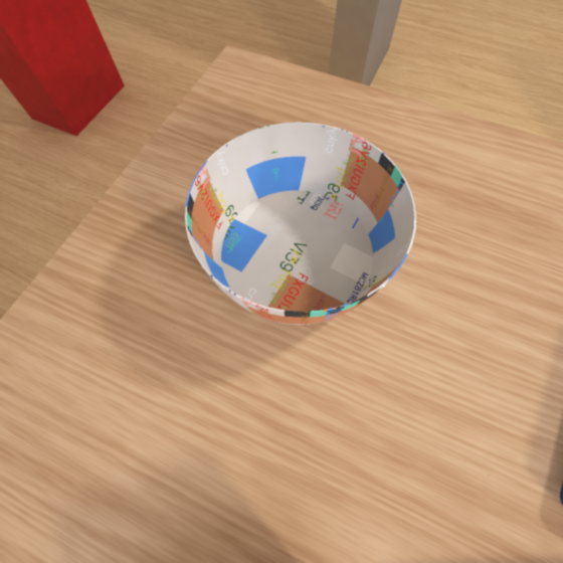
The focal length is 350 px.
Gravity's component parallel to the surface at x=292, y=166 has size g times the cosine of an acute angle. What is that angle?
14°.
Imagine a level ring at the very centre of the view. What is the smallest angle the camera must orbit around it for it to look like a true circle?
25°.
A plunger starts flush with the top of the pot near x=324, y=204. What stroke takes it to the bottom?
73mm.
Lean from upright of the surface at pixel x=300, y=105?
90°.
